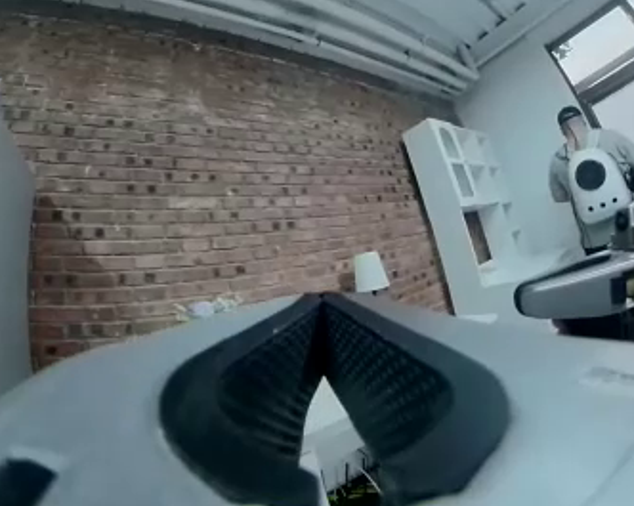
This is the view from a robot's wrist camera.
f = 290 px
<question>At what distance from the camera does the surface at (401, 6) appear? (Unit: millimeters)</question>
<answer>1681 millimeters</answer>
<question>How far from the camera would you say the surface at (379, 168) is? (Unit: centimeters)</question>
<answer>183.5 centimeters</answer>
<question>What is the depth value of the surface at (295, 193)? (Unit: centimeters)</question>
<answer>144.3 centimeters</answer>
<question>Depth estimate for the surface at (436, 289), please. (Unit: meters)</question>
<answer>1.925 meters</answer>
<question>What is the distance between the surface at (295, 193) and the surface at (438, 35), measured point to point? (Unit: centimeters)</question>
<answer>224.0 centimeters</answer>
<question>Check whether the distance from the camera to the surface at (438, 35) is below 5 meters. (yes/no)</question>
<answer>yes</answer>
